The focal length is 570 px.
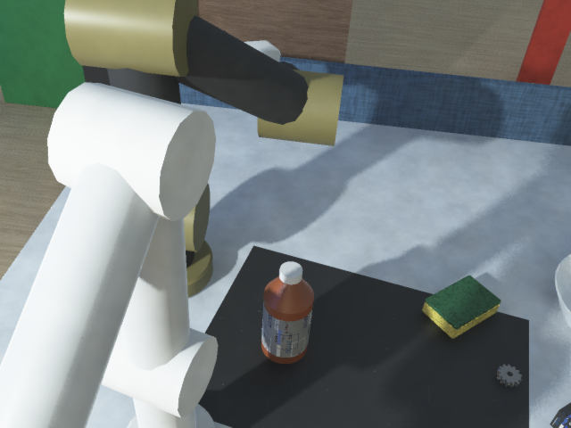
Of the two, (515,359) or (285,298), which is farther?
(515,359)

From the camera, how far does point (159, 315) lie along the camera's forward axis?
511 millimetres

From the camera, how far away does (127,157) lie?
1.295 feet

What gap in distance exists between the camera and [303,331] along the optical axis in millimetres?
796

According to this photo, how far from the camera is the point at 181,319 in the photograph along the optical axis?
538 mm

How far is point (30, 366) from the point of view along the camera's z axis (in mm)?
362

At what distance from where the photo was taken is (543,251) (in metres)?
1.052

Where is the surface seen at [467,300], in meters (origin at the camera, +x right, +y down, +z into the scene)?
(0.286, 0.137, 0.906)

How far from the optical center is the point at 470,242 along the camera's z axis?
1.058 meters

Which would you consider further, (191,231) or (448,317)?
(448,317)

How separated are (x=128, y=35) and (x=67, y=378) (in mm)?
383

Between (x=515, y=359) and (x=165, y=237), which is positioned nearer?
(x=165, y=237)

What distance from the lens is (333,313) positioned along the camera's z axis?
90.8cm

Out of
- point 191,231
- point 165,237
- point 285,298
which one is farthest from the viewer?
point 191,231

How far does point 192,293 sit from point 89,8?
46.3 cm

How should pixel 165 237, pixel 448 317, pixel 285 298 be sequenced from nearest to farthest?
pixel 165 237
pixel 285 298
pixel 448 317

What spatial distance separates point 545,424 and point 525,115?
2.497 ft

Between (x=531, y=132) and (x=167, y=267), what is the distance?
1.108 m

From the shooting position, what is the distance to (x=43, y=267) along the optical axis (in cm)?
39.1

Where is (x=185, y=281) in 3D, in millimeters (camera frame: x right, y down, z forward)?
(-91, 61, 522)

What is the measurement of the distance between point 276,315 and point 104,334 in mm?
400

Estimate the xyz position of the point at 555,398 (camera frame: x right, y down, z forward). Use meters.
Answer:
(0.381, 0.260, 0.812)

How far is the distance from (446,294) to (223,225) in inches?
16.16
